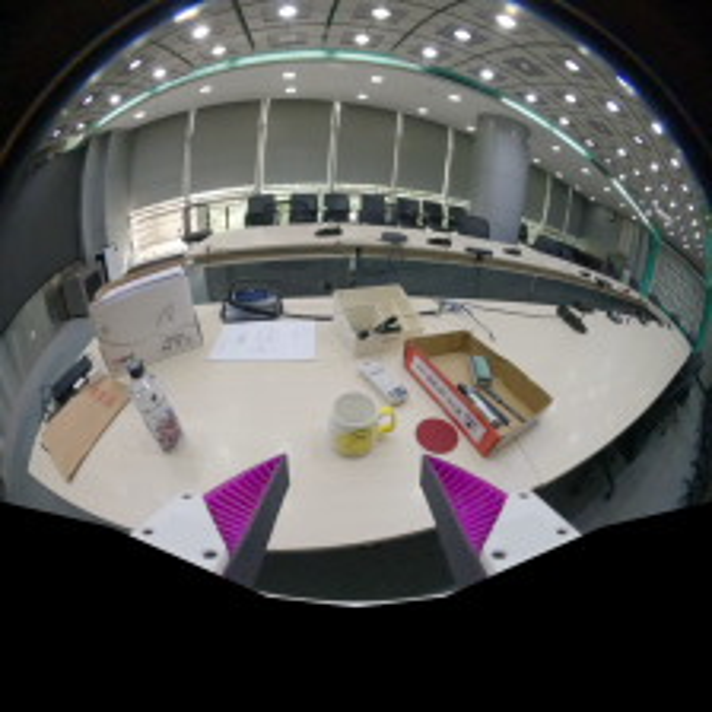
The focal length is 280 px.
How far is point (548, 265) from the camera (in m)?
2.38
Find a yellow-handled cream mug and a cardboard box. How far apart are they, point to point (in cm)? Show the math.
Yellow-handled cream mug: pixel (348, 437), depth: about 44.0 cm
Cardboard box: pixel (446, 360), depth: about 73.9 cm
Offset in the image plane: about 28.5 cm
Depth offset = 73.9 - 44.0 = 29.9 cm
Distance = sqrt(offset in the image plane^2 + depth offset^2) = sqrt(28.5^2 + 29.9^2) = 41.3 cm
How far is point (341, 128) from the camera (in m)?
3.96
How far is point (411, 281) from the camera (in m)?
2.54
